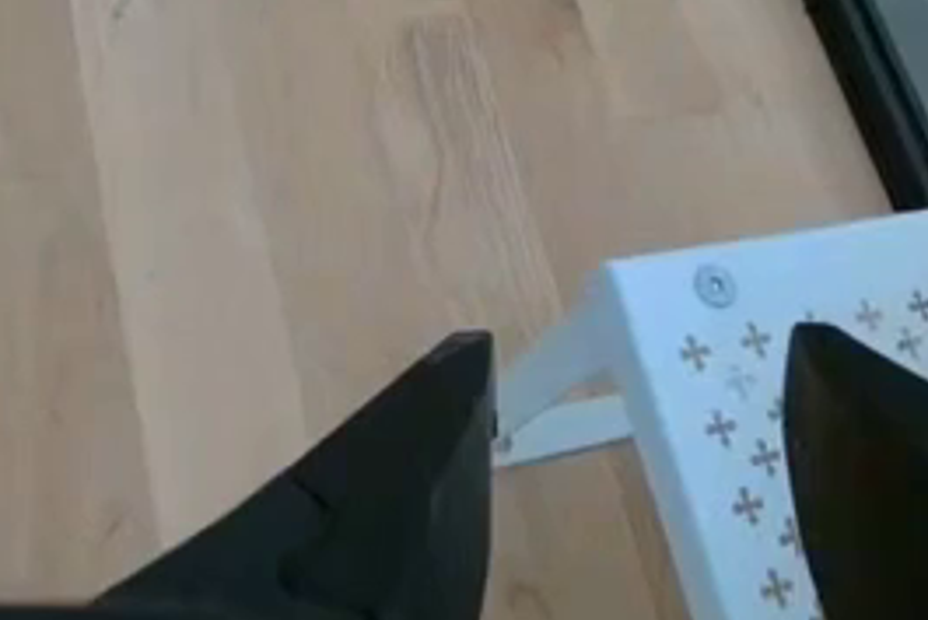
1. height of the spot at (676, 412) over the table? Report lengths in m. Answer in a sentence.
Its height is 0.136 meters.
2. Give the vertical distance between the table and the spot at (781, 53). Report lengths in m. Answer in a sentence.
Its height is 0.000 meters.
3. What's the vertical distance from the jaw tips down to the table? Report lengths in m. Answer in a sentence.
The tips are 0.238 meters up.
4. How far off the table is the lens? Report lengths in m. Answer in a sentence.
The camera is at 0.332 meters.
